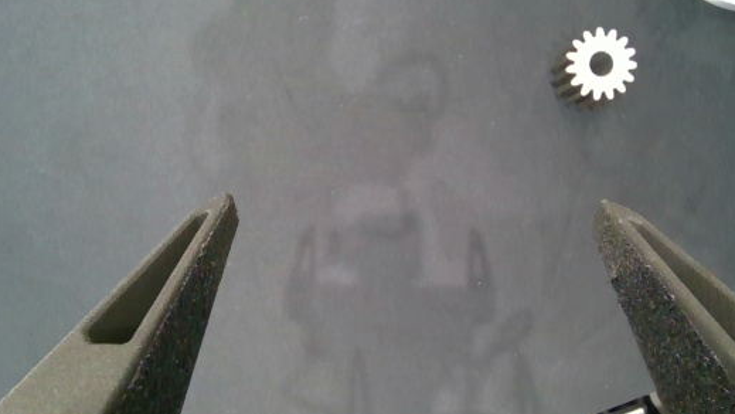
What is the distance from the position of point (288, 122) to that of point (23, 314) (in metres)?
0.21

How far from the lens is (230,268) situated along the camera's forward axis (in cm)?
30.1

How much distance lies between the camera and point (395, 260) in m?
0.30

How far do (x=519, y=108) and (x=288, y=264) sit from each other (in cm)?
18.2

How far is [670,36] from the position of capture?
0.30 metres

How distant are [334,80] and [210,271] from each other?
0.709 feet

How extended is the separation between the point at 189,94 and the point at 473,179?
19.2cm

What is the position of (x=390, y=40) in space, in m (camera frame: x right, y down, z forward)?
(0.015, -0.107, 0.299)

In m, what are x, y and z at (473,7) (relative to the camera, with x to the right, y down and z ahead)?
(0.069, -0.128, 0.299)

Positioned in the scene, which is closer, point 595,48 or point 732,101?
point 595,48

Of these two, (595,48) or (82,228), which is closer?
(595,48)

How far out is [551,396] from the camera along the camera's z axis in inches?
11.85

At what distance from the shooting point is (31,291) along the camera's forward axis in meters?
0.30

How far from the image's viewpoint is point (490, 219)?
11.83 inches

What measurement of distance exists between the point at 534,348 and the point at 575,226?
86mm

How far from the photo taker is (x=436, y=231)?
0.987 feet

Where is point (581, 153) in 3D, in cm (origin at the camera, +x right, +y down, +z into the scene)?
(14.1, -3.5, 30.0)

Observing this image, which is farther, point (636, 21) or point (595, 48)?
point (636, 21)

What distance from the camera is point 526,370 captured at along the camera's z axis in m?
0.30

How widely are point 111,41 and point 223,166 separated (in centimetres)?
10.6

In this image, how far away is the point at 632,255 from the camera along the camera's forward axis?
4.09 inches
